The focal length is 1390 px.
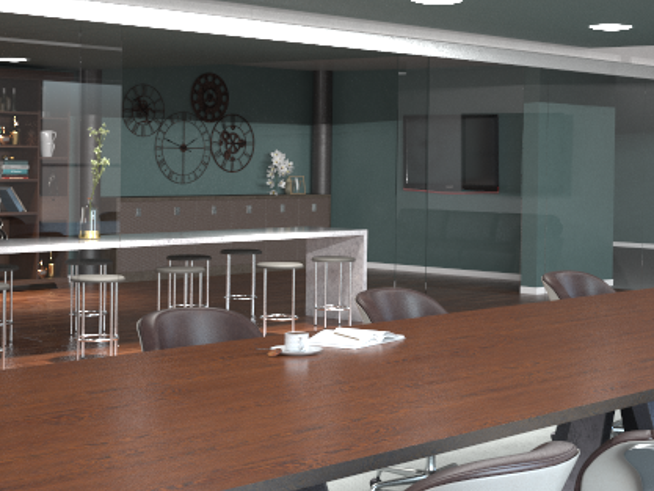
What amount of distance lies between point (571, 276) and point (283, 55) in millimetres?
5161

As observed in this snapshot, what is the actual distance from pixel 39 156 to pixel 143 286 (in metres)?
6.96

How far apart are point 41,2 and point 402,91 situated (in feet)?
8.37

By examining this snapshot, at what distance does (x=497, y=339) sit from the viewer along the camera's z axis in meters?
4.27

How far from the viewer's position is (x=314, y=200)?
15.5 meters

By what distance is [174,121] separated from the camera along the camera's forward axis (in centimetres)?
1459

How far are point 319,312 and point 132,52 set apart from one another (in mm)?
2480

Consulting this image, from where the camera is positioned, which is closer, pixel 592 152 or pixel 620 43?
pixel 620 43

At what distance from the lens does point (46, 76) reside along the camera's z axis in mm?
6478

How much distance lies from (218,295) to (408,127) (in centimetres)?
460

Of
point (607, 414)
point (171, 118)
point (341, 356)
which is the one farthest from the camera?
point (171, 118)

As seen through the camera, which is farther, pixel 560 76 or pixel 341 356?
pixel 560 76

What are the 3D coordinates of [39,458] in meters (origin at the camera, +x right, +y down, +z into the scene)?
(-0.52, 0.39, 2.61)

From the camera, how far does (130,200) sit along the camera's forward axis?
13723 millimetres

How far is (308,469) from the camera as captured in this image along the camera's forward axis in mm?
2512

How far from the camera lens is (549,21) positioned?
764 centimetres

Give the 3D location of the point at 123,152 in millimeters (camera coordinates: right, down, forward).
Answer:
(-2024, -932, 14137)

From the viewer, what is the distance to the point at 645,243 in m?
10.4

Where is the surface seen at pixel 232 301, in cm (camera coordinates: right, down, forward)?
(-79, 48, 1202)

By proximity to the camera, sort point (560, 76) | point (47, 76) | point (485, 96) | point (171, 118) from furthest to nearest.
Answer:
1. point (171, 118)
2. point (560, 76)
3. point (485, 96)
4. point (47, 76)

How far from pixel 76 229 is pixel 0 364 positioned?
708 millimetres

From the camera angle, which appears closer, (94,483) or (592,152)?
(94,483)

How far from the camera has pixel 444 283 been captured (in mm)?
8646
